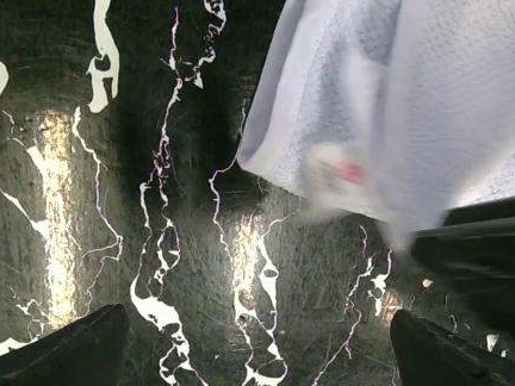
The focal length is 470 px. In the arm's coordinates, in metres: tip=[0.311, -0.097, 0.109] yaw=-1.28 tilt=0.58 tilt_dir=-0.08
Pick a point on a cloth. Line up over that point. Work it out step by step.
Cloth: at (466, 86)
Going straight down, the gripper lands at: (217, 233)
Error right in the image: about 0.125 m
Error up in the image: about 0.074 m
Image right, in the arm's axes = (cos(yaw), sin(yaw)) = (cos(-1.28), sin(-1.28)) = (0.287, -0.958)
Image up, in the arm's axes = (-sin(yaw), cos(yaw)) = (0.958, 0.287)
Move = error right * image right + error up * image up = 0.125 * (0.287, -0.958) + 0.074 * (0.958, 0.287) = (0.107, -0.099) m
Target = tip + move = (0.311, -0.097) + (0.107, -0.099) = (0.418, -0.196) m
Distance to move = sqrt(0.107^2 + (-0.099)^2) = 0.146 m
Lined up before moving (within 0.02 m)? 0.146 >= 0.02, so no
